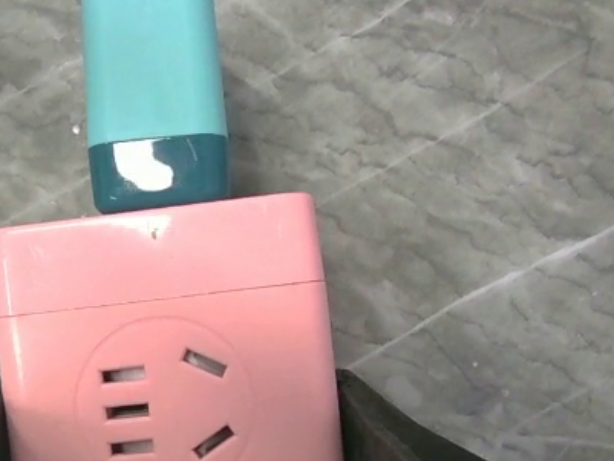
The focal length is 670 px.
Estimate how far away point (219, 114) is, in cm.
12.5
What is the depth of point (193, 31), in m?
0.124
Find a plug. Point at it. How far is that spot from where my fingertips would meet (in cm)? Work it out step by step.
Where the fingertips would meet: pixel (183, 382), depth ≈ 14.9 cm
Plug: pixel (167, 385), depth ≈ 11.8 cm
Forward = object depth - fingertip depth = 11.8 - 14.9 = -3.1 cm
Right of the fingertips ≈ -0.2 cm
Down from the fingertips ≈ -0.3 cm
Total distance = sqrt(forward^2 + right^2 + down^2) = sqrt((-3.1)^2 + (-0.2)^2 + (-0.3)^2) = 3.1 cm
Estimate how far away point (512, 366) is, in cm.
16.8
